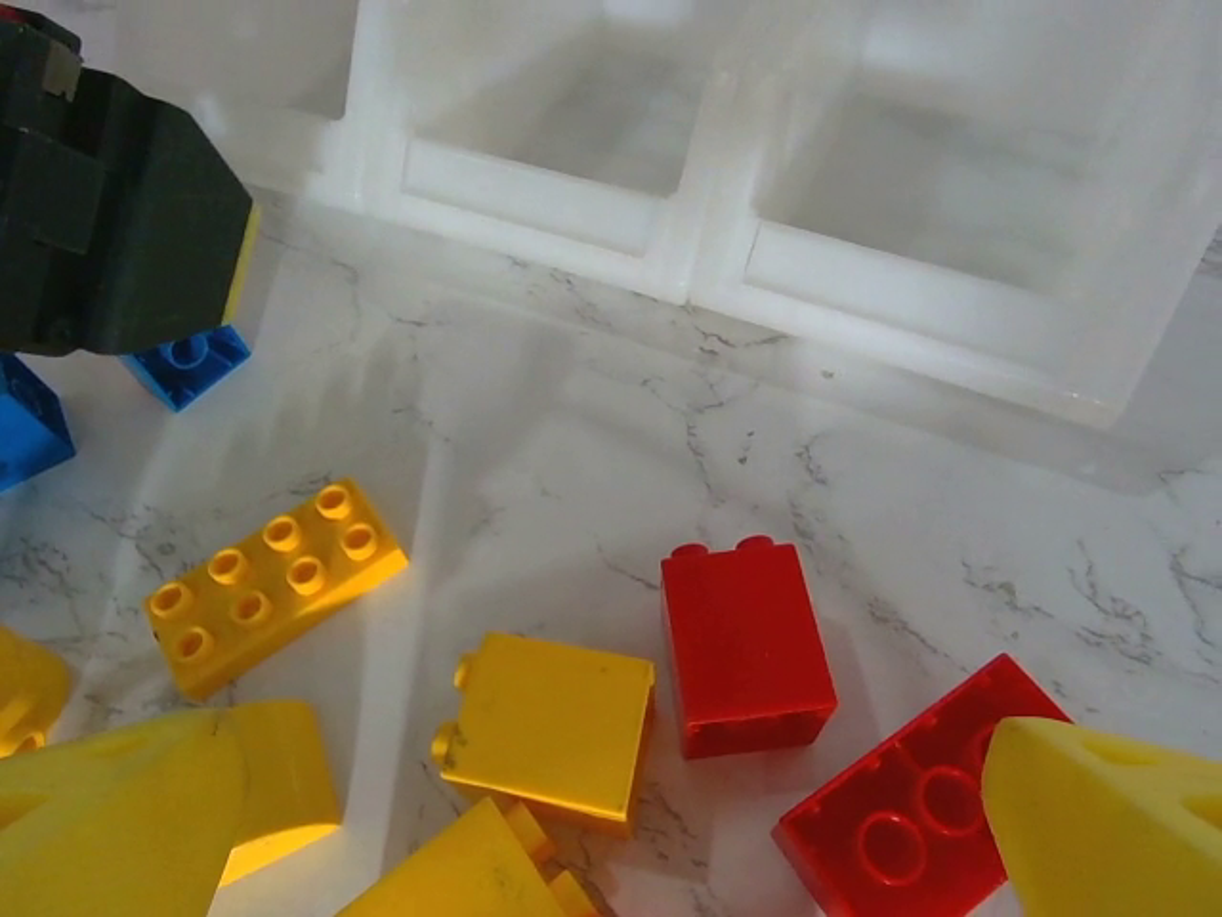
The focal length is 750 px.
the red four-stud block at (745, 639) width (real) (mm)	32
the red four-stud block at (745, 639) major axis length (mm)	47
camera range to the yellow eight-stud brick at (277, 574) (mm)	202
